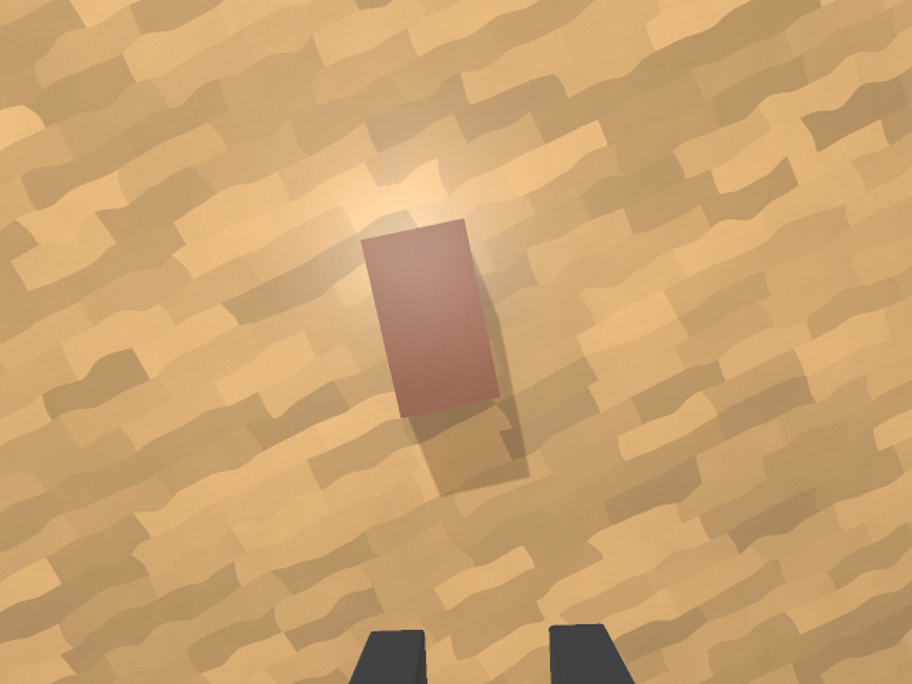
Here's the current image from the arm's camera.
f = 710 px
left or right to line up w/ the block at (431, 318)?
Left, no doubt.
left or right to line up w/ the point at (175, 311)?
Left, no doubt.
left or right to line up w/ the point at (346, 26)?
Left, no doubt.
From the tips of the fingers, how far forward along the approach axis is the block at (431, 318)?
It's 7.4 cm.
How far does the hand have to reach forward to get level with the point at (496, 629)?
10.4 cm in the pointing direction.
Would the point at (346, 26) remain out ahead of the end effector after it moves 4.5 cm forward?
Yes
